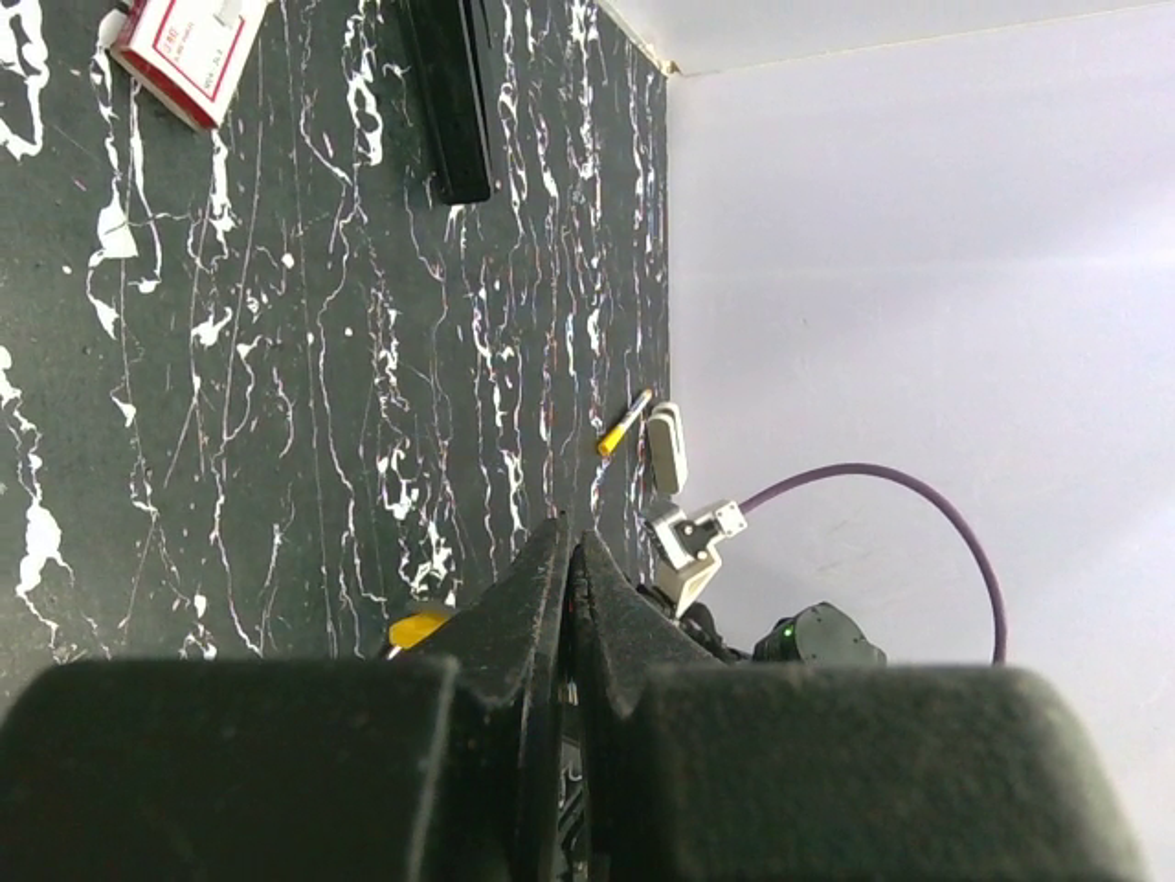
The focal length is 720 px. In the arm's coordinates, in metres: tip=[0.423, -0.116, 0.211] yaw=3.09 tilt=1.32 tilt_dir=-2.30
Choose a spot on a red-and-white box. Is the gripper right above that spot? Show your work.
Red-and-white box: pixel (184, 41)
Where the gripper would land: (2, 501)
Error right in the image ≈ 0.051 m
Error up in the image ≈ 0.165 m
Image right, in the arm's axes = (cos(yaw), sin(yaw)) = (cos(3.09), sin(3.09)) = (-0.999, 0.052)
Image up, in the arm's axes = (-sin(yaw), cos(yaw)) = (-0.052, -0.999)
Move = error right * image right + error up * image up = 0.051 * (-0.999, 0.052) + 0.165 * (-0.052, -0.999) = (-0.060, -0.162) m
Goal = tip + move = (0.423, -0.116) + (-0.060, -0.162) = (0.363, -0.278) m
Distance to move = sqrt((-0.060)^2 + (-0.162)^2) = 0.173 m
Lined up (within 0.02 m)? 0.173 >= 0.02, so no
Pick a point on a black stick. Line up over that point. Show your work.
Black stick: pixel (450, 92)
Where the gripper would land: (2, 501)
Error right in the image ≈ 0.211 m
Error up in the image ≈ 0.214 m
Image right, in the arm's axes = (cos(yaw), sin(yaw)) = (cos(3.09), sin(3.09)) = (-0.999, 0.052)
Image up, in the arm's axes = (-sin(yaw), cos(yaw)) = (-0.052, -0.999)
Move = error right * image right + error up * image up = 0.211 * (-0.999, 0.052) + 0.214 * (-0.052, -0.999) = (-0.222, -0.203) m
Goal = tip + move = (0.423, -0.116) + (-0.222, -0.203) = (0.201, -0.319) m
Distance to move = sqrt((-0.222)^2 + (-0.203)^2) = 0.301 m
Lined up before moving (within 0.02 m)? 0.301 >= 0.02, so no
